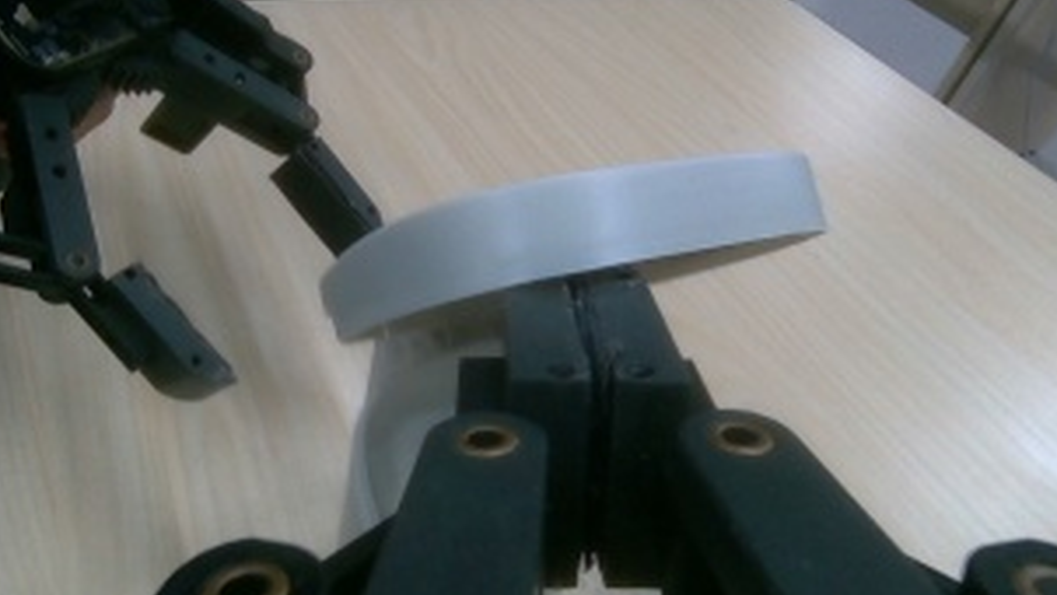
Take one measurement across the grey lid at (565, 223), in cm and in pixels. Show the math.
Real size: about 1.3 cm
Endpoints: (555, 178), (576, 273)
Apparent size = sqrt((576 - 555)^2 + (273 - 178)^2) = 97 px
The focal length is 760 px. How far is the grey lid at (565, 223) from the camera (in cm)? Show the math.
Depth = focal length * real size / apparent size = 760 * 1.3 / 97 = 10.2 cm
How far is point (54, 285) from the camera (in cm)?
17.9
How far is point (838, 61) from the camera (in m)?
0.552
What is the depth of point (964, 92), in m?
1.436
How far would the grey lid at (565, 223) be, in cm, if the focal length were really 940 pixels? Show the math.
Depth = focal length * real size / apparent size = 940 * 1.3 / 97 = 12.6 cm
